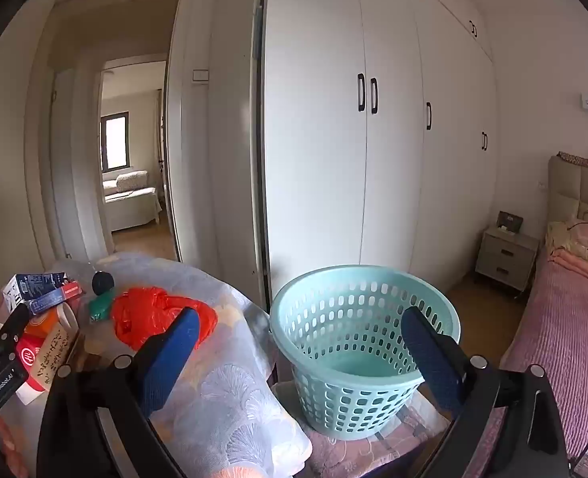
Looking at this photo, would you say the spot at [449, 192] is nearer to the camera than the spot at [282, 71]? Return a boolean.
False
Looking at this photo, would you say the spot at [239, 144] is nearer to the camera than the spot at [443, 316]? Return a boolean.
False
Looking at this photo, would you say the spot at [454, 299] is nearer to the camera than the spot at [419, 62]? Return a boolean.
False
